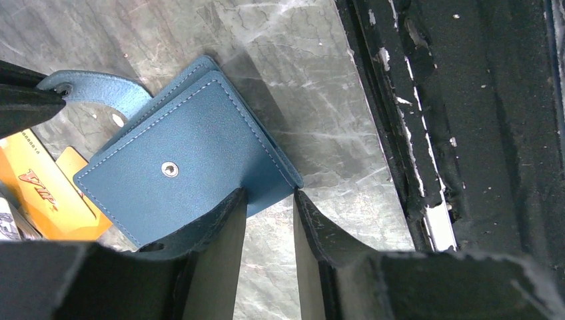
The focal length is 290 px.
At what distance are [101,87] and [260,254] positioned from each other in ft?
0.422

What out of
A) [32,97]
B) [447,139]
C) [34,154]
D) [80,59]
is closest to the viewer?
[32,97]

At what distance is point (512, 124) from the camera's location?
0.127 meters

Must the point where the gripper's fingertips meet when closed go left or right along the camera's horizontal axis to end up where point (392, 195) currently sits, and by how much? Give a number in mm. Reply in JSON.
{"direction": "right", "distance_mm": 64}

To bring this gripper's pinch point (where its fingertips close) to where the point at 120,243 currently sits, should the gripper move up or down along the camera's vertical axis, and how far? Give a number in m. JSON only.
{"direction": "down", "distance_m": 0.041}

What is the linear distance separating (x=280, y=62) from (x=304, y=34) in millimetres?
17

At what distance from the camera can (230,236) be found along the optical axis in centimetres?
9.9

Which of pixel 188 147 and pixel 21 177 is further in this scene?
pixel 21 177

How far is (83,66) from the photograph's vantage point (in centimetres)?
15.8

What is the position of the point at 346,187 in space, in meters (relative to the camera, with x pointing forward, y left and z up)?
(0.155, -0.035, -0.014)

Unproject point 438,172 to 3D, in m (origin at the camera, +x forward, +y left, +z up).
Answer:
(0.141, -0.077, -0.005)

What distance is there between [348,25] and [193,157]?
95 millimetres

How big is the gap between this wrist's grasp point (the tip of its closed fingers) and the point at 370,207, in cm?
5.5

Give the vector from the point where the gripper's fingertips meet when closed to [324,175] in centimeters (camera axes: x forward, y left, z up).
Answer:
(0.5, -2.9, 1.0)

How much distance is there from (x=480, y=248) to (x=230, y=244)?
0.134 m

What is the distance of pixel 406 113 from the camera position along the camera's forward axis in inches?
5.27

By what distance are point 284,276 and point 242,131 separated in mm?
103

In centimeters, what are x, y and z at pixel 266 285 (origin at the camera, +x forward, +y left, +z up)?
(19.1, 1.0, -8.2)

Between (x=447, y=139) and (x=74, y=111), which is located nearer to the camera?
(x=447, y=139)

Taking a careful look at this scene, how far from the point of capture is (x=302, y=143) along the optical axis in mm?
150

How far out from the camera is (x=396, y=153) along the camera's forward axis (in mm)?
143

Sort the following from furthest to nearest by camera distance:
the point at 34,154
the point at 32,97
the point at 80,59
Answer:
the point at 34,154
the point at 80,59
the point at 32,97

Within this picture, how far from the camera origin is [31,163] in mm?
190

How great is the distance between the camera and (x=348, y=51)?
130 millimetres

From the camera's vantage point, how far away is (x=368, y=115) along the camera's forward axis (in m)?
0.138

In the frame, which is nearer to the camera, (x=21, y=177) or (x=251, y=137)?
(x=251, y=137)

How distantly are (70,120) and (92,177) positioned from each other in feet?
0.155
